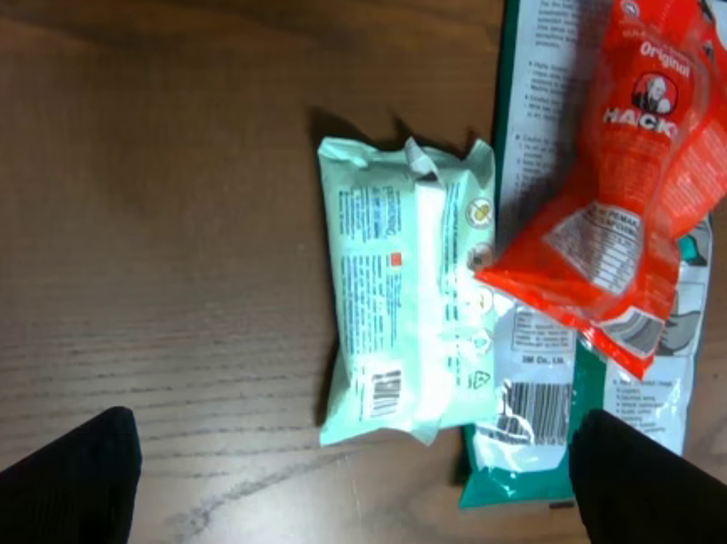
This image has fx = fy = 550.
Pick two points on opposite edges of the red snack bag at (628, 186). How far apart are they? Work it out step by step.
Physical size: about 14.5 cm
Opposite edges: (555, 319), (714, 31)
Size in pixels = sqrt((714 - 555)^2 + (319 - 31)^2) = 329 px
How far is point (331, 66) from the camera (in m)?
0.233
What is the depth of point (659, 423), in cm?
28.4
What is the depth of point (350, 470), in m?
0.256
